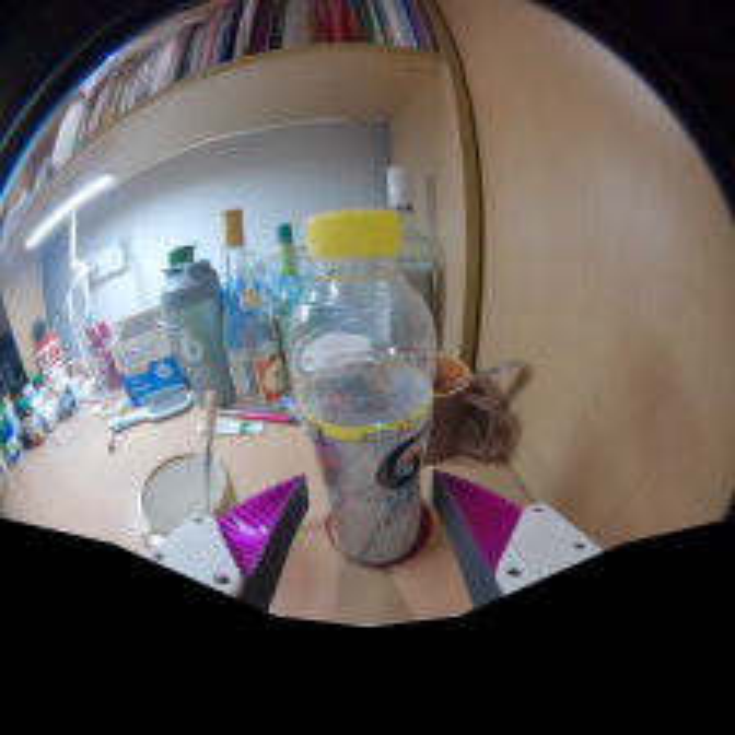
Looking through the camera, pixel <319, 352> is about 10.1 centimeters away.
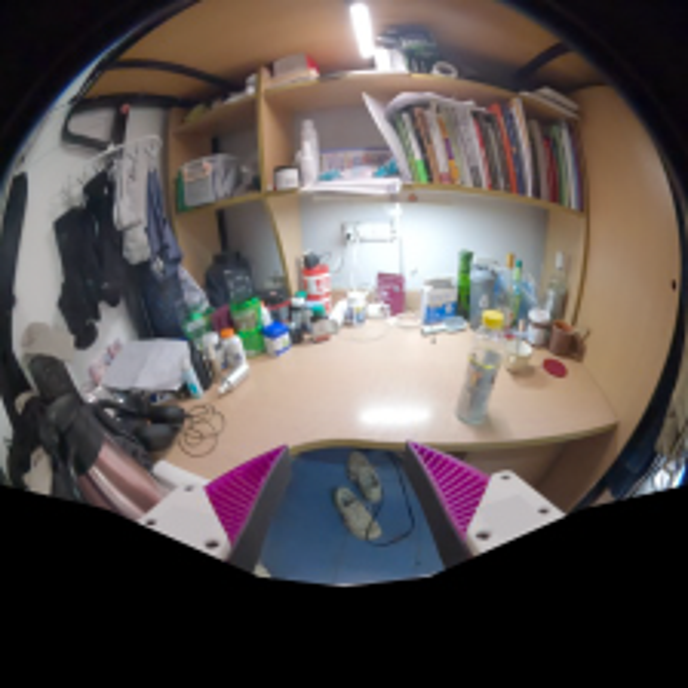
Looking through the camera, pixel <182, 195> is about 67.2 centimeters away.
